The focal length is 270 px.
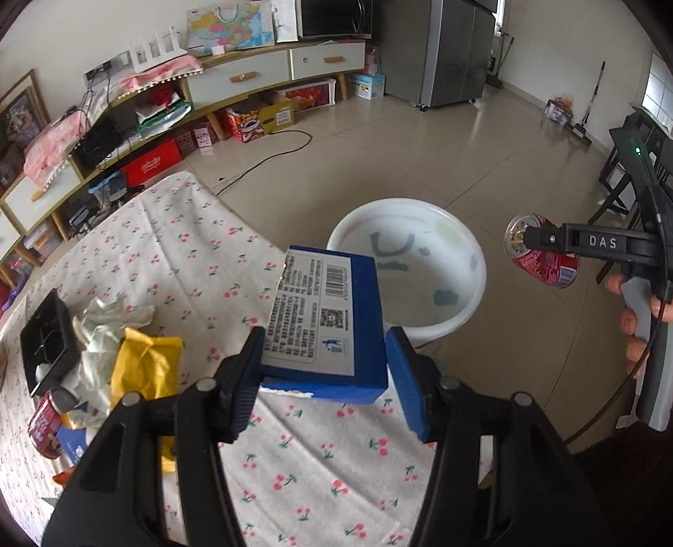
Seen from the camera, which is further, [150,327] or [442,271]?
[442,271]

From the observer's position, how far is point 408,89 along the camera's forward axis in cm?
124.2

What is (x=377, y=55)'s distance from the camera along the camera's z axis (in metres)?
1.167

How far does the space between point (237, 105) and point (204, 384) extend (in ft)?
4.101

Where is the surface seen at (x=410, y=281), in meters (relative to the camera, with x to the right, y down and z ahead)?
(0.129, 0.014, 0.451)

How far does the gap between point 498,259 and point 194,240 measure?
30.01 inches

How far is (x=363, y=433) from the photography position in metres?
0.176

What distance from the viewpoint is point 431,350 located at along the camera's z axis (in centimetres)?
40.3

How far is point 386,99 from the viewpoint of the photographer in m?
1.369

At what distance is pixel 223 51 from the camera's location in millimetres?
757

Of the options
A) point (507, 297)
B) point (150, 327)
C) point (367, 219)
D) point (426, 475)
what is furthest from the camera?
point (507, 297)

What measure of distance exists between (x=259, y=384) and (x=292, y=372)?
0.048ft

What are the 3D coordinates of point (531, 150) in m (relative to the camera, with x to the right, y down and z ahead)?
(1.191, -0.727, 1.155)

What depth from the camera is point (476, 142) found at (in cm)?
110.4

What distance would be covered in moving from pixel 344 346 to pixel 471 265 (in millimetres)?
249

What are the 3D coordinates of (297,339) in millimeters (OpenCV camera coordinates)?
(-17, 29, 114)

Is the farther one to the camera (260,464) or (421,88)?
(421,88)

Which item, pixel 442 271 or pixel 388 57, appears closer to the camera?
pixel 442 271

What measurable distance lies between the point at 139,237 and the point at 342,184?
2.227 feet

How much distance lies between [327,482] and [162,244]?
309 mm

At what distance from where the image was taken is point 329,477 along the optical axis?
154 mm

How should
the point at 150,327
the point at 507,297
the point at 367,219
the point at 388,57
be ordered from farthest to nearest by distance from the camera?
the point at 388,57 → the point at 507,297 → the point at 367,219 → the point at 150,327

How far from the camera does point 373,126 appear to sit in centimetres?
111.2
